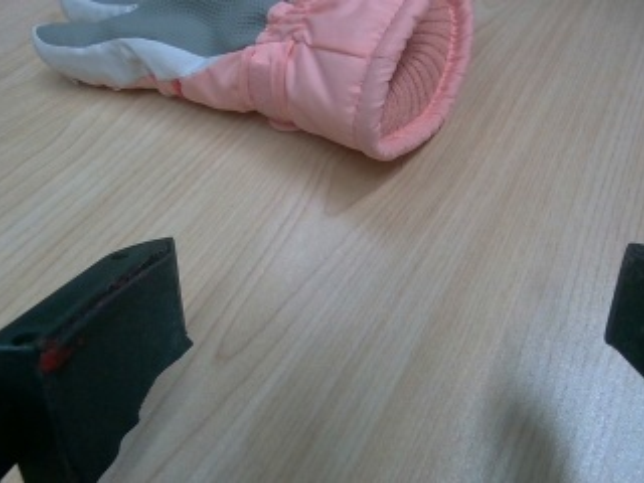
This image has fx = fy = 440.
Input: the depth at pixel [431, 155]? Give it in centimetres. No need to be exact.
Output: It's roughly 17 centimetres from the lens.
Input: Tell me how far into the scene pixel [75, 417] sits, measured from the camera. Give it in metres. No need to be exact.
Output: Close to 0.06 metres.
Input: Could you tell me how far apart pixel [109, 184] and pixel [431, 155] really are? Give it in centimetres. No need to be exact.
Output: I get 13 centimetres.
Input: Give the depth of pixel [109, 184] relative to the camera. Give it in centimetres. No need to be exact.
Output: It's roughly 18 centimetres from the lens.
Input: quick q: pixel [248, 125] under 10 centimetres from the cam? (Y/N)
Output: N
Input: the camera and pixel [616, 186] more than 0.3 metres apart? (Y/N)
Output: N
